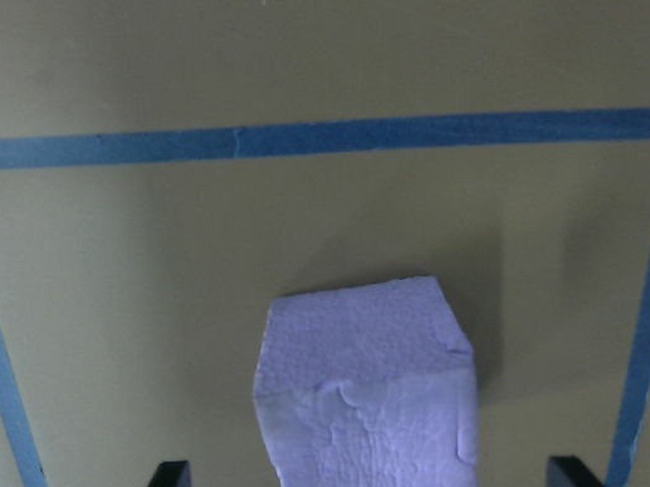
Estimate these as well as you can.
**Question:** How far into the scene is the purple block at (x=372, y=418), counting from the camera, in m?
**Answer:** 0.152

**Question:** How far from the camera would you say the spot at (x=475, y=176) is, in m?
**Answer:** 0.188

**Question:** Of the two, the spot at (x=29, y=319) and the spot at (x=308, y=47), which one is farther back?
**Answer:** spot at (x=29, y=319)

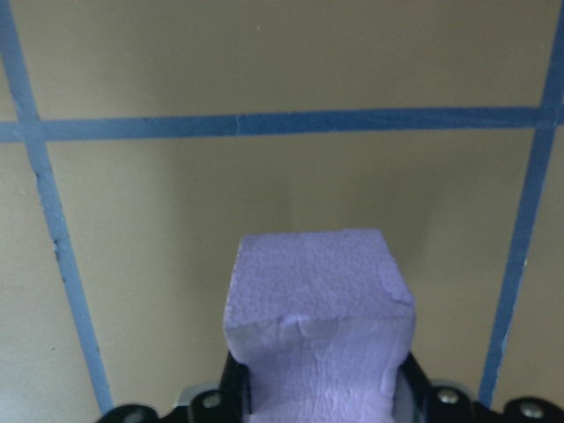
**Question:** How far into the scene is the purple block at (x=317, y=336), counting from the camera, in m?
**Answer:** 0.128

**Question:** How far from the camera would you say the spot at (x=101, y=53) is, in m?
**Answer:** 0.193

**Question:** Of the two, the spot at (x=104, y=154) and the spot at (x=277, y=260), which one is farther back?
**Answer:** spot at (x=104, y=154)

